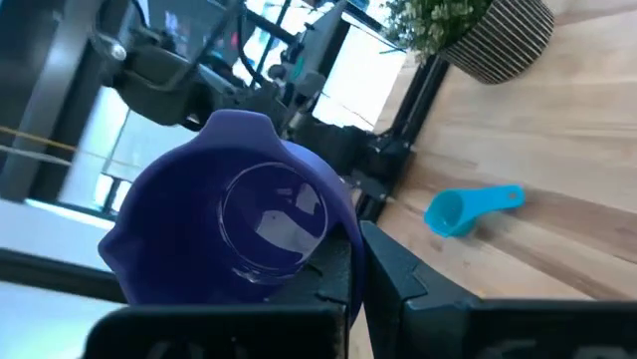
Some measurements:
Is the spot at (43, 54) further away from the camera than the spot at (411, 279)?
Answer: Yes.
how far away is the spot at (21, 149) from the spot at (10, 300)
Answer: 123 cm.
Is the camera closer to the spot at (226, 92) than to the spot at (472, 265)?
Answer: Yes.
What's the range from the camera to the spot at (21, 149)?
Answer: 268 cm.
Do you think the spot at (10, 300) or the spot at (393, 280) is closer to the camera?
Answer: The spot at (393, 280).
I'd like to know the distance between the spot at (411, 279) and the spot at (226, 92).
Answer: 32 cm.
